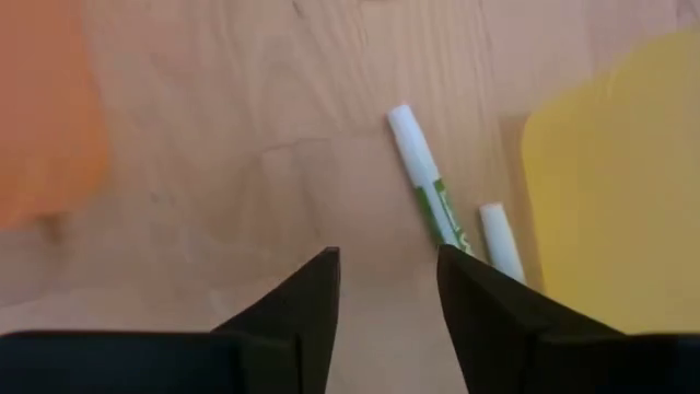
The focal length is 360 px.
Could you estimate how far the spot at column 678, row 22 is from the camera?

Approximately 0.153 m

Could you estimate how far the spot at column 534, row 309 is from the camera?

Approximately 0.066 m

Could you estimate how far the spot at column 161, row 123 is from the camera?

Approximately 0.116 m

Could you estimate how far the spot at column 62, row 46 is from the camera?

Approximately 0.110 m

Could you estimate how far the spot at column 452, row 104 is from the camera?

Approximately 0.135 m

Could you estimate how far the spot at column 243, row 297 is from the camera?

Approximately 0.122 m

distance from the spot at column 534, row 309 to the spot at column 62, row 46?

Approximately 0.149 m

